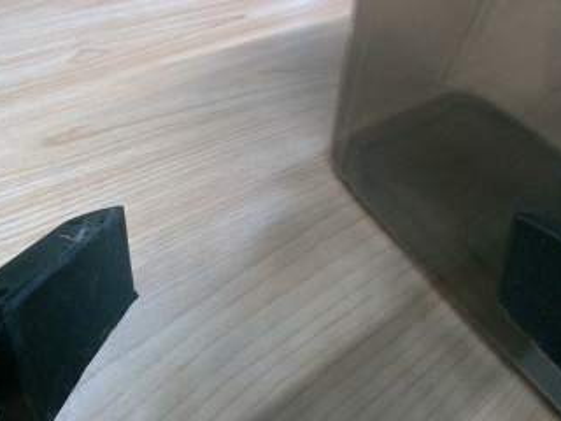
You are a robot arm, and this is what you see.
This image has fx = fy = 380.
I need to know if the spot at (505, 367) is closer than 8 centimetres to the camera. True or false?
False

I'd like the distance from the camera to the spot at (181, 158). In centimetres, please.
17.6 centimetres

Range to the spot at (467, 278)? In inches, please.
5.3 inches

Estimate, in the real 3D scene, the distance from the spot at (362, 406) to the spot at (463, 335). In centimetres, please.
4.8 centimetres

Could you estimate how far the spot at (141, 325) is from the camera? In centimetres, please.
13.0 centimetres

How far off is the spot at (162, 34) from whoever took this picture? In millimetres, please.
232 millimetres

